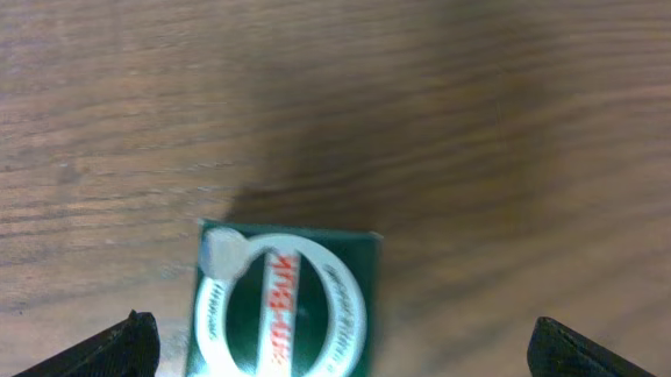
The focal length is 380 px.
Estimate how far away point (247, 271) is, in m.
0.125
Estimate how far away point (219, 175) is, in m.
0.156
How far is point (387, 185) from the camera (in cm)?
15.6
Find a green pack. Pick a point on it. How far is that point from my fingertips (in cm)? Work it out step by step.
Where the fingertips would meet: at (342, 346), depth ≈ 9.5 cm
Green pack: at (278, 358), depth ≈ 12.3 cm
Forward = object depth - fingertip depth = 12.3 - 9.5 = 2.8 cm
Right of the fingertips ≈ -2.1 cm
Down from the fingertips ≈ 1.4 cm
Straight-line distance = sqrt(forward^2 + right^2 + down^2) = sqrt(2.8^2 + (-2.1)^2 + 1.4^2) = 3.8 cm
